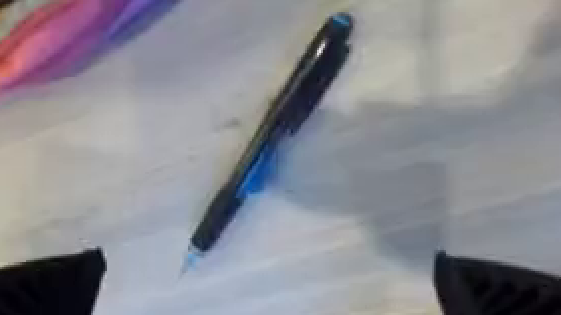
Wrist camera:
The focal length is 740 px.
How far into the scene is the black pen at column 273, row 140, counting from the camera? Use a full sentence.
From where the picture was taken, the black pen at column 273, row 140 is about 334 mm away.

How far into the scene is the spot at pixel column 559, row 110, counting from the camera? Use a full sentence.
From where the picture was taken, the spot at pixel column 559, row 110 is about 303 mm away.

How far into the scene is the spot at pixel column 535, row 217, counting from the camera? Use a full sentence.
From where the picture was taken, the spot at pixel column 535, row 217 is about 315 mm away.

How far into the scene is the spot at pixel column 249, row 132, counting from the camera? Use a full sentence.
From where the picture was taken, the spot at pixel column 249, row 132 is about 346 mm away.

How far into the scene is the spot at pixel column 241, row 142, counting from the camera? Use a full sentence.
From where the picture was taken, the spot at pixel column 241, row 142 is about 348 mm away.

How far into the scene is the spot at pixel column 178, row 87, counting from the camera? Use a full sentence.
From where the picture was taken, the spot at pixel column 178, row 87 is about 351 mm away.

